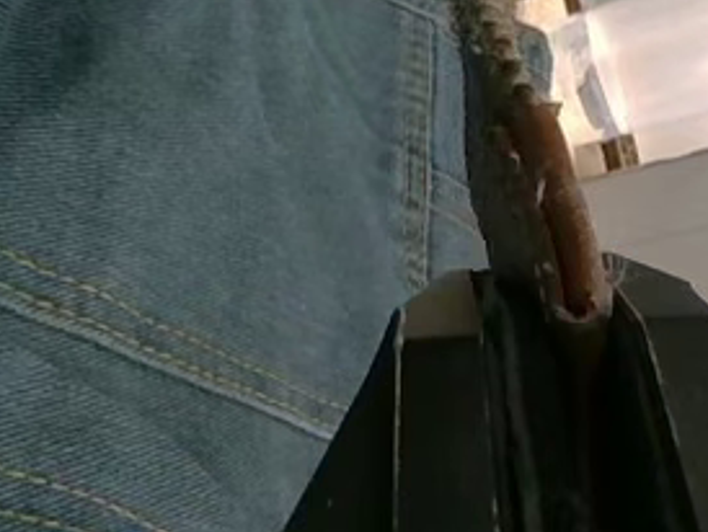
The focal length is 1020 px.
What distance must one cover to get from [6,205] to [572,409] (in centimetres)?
13.4

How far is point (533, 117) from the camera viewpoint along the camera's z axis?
8.3 cm

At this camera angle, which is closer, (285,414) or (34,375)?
(34,375)

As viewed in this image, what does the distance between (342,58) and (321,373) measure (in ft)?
0.33

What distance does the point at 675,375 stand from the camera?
68mm

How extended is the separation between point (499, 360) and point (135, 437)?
0.442 ft

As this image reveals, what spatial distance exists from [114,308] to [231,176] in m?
0.06

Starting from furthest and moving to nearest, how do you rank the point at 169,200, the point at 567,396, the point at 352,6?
1. the point at 352,6
2. the point at 169,200
3. the point at 567,396

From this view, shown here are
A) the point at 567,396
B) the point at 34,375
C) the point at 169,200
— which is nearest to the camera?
the point at 567,396

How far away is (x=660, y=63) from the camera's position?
53.9 centimetres

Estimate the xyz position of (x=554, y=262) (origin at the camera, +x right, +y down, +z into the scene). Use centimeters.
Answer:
(1.6, 0.0, 7.9)

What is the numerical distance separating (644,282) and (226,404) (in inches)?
6.31

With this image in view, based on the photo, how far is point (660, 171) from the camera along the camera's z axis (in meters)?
0.61

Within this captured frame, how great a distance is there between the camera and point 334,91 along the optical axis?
30.1 cm

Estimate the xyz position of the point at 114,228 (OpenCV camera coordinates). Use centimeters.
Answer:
(-4.7, -0.8, 20.9)

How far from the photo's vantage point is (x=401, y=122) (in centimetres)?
32.6

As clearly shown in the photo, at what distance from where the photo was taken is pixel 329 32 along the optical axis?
1.012 feet

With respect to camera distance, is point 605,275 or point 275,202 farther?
point 275,202

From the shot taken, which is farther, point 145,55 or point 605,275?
point 145,55

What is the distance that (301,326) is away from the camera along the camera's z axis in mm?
261

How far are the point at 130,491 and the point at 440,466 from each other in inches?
5.45

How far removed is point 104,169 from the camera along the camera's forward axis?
0.21 metres

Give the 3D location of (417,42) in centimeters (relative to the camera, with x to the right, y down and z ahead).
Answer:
(2.1, -7.5, 34.1)
